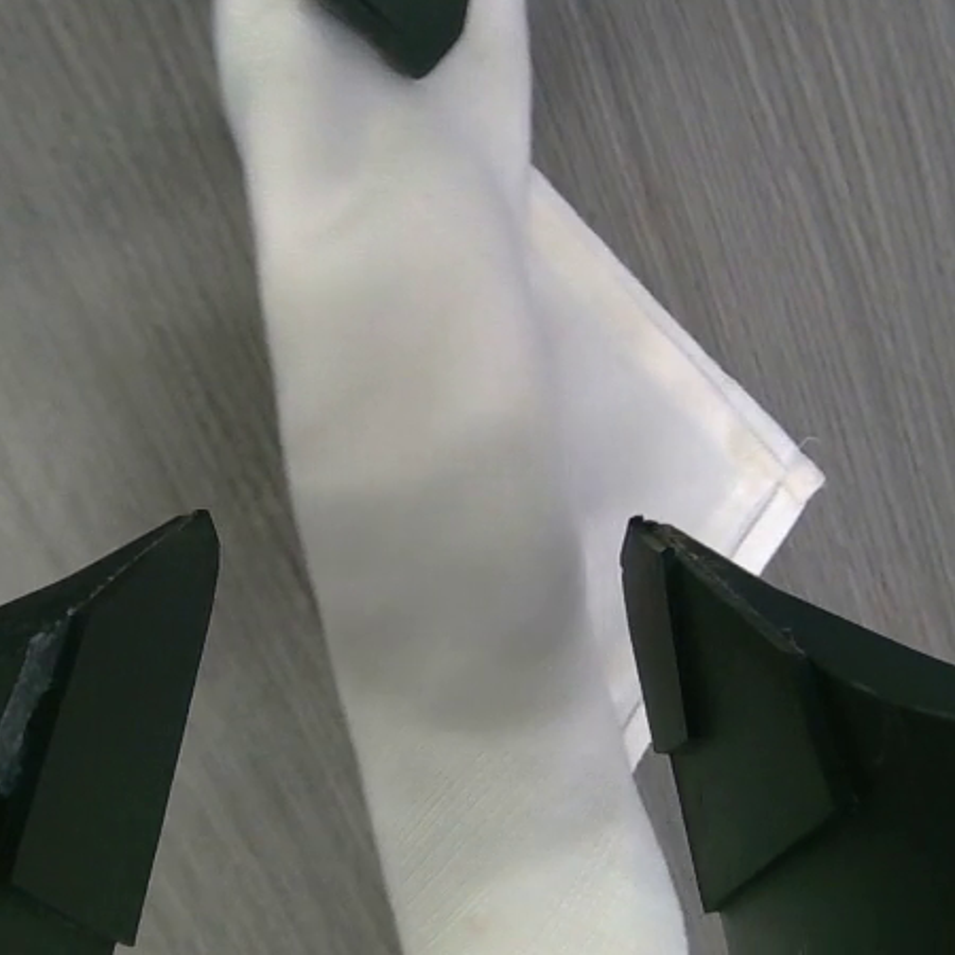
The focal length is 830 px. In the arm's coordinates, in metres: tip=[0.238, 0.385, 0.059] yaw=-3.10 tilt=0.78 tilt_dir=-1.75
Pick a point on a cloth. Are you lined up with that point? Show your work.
Cloth: at (491, 397)
Where the gripper would land, going straight down: (406, 527)
Error right in the image: about 0.016 m
Error up in the image: about 0.025 m
Image right, in the arm's axes = (cos(yaw), sin(yaw)) = (cos(-3.10), sin(-3.10)) = (-0.999, -0.042)
Image up, in the arm's axes = (-sin(yaw), cos(yaw)) = (0.042, -0.999)
Move = error right * image right + error up * image up = 0.016 * (-0.999, -0.042) + 0.025 * (0.042, -0.999) = (-0.015, -0.026) m
New position = tip + move = (0.238, 0.385) + (-0.015, -0.026) = (0.223, 0.359) m
Length of the move = sqrt((-0.015)^2 + (-0.026)^2) = 0.030 m
Lined up (within 0.02 m)? 0.030 >= 0.02, so no
